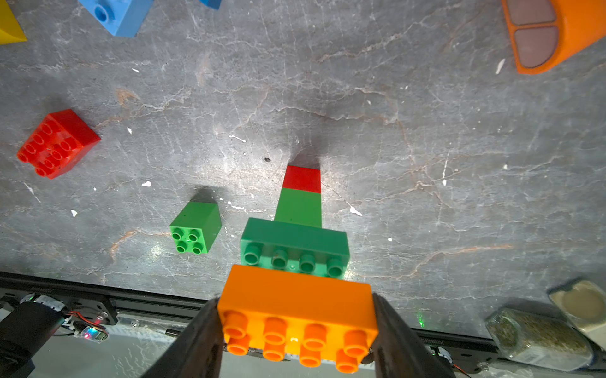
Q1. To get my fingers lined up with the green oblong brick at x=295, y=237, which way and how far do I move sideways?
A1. 2 millimetres to the left

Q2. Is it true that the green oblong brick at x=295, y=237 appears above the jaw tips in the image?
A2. yes

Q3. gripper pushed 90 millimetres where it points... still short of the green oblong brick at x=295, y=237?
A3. no

